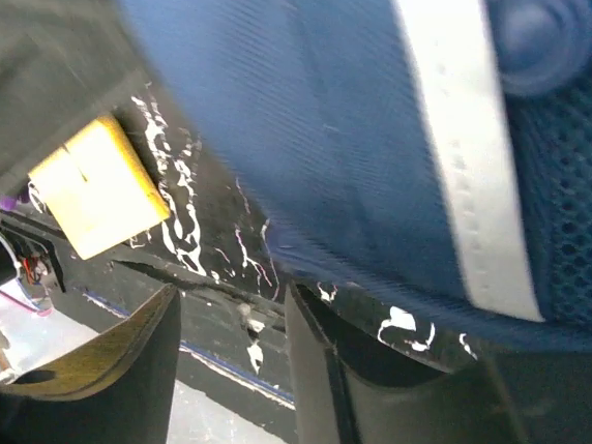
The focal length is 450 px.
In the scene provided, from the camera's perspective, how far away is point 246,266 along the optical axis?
0.966 ft

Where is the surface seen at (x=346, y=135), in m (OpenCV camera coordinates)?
(0.008, -0.015, 0.079)

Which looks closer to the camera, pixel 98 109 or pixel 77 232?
pixel 98 109

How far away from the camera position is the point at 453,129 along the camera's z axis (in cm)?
6.8

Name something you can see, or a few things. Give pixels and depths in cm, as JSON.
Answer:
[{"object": "bag", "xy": [339, 114], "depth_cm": 7.7}]

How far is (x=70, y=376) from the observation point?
0.066 metres

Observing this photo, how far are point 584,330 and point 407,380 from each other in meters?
0.028

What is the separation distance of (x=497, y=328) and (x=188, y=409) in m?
0.430

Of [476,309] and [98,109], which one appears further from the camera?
[98,109]

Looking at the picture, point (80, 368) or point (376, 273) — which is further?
point (376, 273)

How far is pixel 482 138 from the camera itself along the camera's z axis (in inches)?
2.65

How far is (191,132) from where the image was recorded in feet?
0.874

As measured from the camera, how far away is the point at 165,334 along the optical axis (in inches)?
3.99

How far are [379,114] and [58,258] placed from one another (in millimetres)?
488

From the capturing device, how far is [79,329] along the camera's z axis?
52.6 centimetres

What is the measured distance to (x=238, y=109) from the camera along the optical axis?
0.086 m

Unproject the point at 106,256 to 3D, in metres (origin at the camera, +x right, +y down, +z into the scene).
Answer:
(-0.179, 0.032, 0.403)
